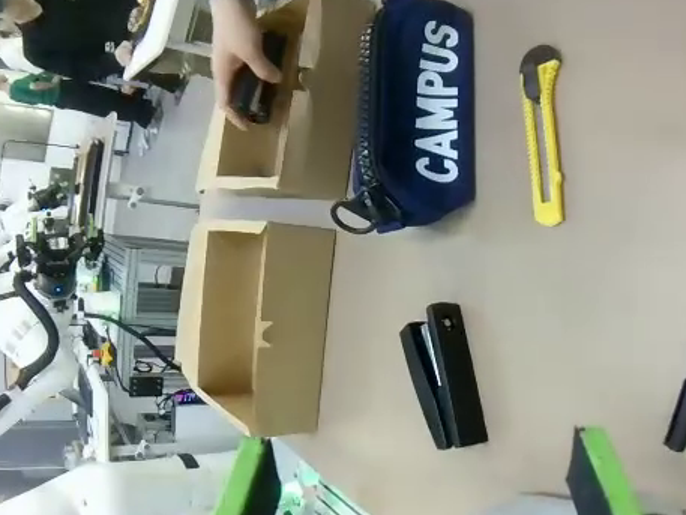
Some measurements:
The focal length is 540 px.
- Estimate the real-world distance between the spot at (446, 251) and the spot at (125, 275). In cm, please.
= 194.2
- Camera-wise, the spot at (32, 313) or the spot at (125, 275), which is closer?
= spot at (32, 313)
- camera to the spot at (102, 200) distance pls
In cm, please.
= 202.8
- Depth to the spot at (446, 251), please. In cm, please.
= 46.5
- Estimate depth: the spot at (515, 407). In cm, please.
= 38.8
